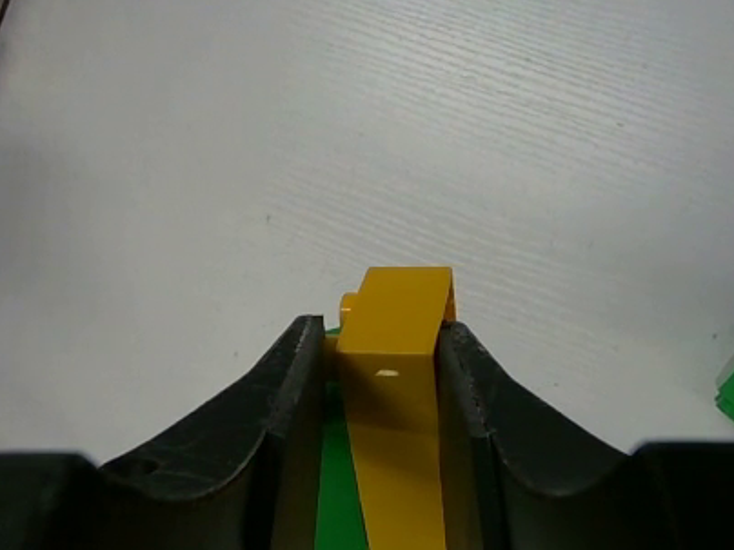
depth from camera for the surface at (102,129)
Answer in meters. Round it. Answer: It's about 0.40 meters away.
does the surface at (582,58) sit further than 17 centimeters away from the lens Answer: yes
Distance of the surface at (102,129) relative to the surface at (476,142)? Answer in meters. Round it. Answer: Just about 0.22 meters.
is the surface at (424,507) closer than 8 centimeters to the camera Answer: no
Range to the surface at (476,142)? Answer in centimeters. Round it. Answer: Maybe 31 centimeters.
